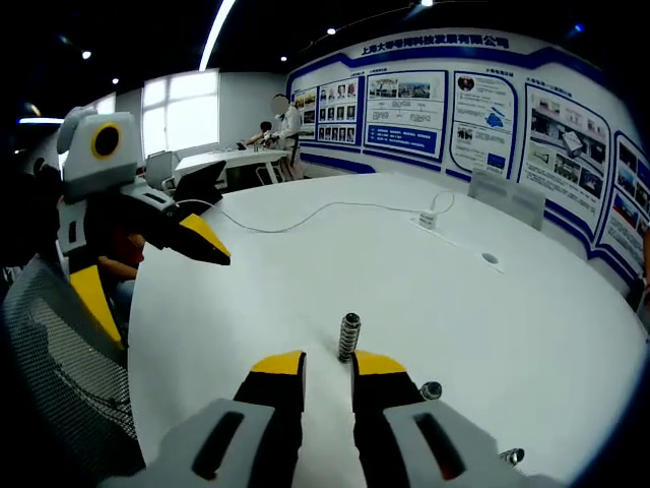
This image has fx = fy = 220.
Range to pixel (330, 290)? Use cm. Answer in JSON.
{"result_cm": 27.1}

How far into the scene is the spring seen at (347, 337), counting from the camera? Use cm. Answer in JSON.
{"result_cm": 16.4}

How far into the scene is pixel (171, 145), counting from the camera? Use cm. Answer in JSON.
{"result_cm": 299.3}

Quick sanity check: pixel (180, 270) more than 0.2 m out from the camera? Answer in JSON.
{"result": true}

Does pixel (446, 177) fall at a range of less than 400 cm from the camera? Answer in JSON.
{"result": true}

